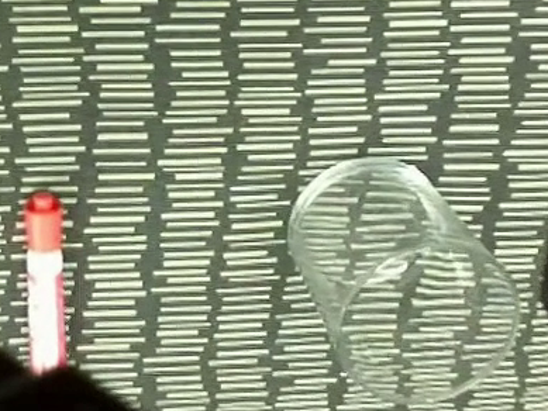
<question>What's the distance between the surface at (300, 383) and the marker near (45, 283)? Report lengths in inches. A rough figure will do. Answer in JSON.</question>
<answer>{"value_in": 6}</answer>
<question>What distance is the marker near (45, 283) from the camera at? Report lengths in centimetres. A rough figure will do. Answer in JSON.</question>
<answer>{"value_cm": 51}</answer>
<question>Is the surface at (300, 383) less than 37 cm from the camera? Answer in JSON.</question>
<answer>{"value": false}</answer>
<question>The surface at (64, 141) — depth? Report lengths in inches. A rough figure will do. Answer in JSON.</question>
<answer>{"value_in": 19}</answer>
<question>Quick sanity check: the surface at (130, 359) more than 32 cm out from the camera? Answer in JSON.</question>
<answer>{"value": true}</answer>
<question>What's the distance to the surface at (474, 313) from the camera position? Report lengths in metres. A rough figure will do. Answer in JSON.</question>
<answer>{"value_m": 0.60}</answer>
